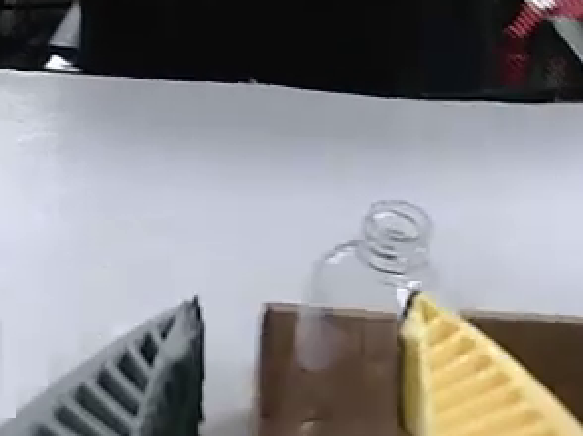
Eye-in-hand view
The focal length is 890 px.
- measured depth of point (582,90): 0.693m
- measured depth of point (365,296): 0.247m
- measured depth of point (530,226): 0.439m
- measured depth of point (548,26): 0.641m
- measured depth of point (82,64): 0.695m
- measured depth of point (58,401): 0.104m
